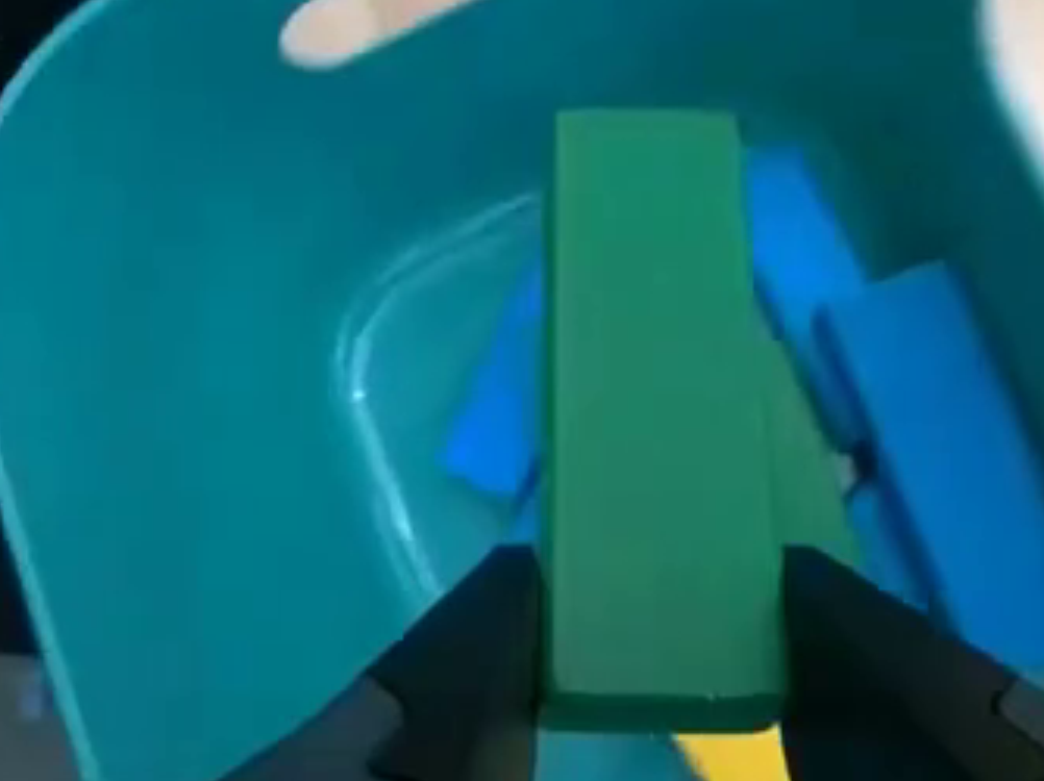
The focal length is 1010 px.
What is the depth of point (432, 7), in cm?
28.9
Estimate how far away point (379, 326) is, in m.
0.273
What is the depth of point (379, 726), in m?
0.065
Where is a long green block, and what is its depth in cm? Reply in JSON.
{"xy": [661, 507], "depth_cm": 10.0}
